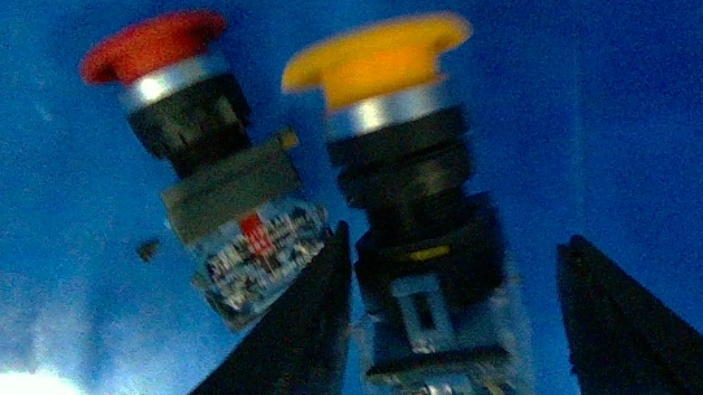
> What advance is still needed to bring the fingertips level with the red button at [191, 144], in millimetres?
Approx. 28 mm.
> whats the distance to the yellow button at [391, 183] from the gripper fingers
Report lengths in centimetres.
Something like 1.8 cm.
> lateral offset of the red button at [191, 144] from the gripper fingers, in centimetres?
5.9 cm to the left, approximately.
